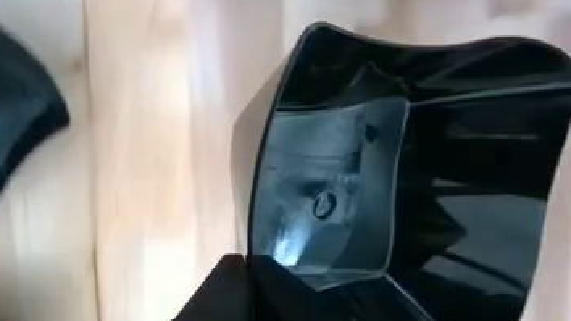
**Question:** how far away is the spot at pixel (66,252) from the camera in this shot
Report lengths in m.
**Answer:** Around 0.240 metres.

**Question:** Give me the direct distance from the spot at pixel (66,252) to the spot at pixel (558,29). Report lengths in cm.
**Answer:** Around 24.1 centimetres.

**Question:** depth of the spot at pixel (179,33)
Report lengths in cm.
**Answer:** Around 23.3 centimetres.

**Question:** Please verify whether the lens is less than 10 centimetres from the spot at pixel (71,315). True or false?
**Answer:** False.

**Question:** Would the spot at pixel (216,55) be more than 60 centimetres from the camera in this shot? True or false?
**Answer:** False.

